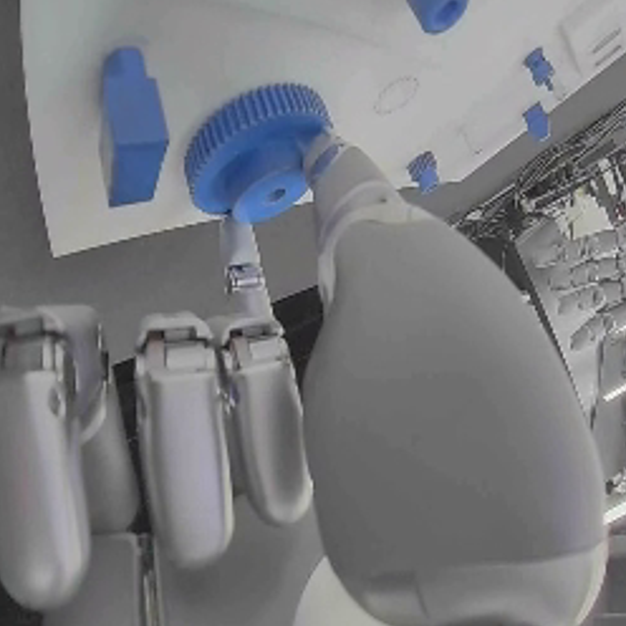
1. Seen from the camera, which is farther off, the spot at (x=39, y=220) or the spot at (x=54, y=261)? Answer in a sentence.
Comparing the spot at (x=39, y=220) with the spot at (x=54, y=261), the object at greater depth is the spot at (x=54, y=261).
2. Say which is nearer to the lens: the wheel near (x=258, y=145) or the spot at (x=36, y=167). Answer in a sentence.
From the camera's viewpoint, the closer of the wheel near (x=258, y=145) and the spot at (x=36, y=167) is the spot at (x=36, y=167).
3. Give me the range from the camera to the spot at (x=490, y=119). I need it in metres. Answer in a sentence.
Looking through the camera, the spot at (x=490, y=119) is about 0.225 m away.
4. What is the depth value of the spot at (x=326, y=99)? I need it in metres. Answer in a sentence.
The spot at (x=326, y=99) is at a depth of 0.127 m.
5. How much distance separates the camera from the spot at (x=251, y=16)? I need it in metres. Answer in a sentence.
The range from the camera to the spot at (x=251, y=16) is 0.077 m.
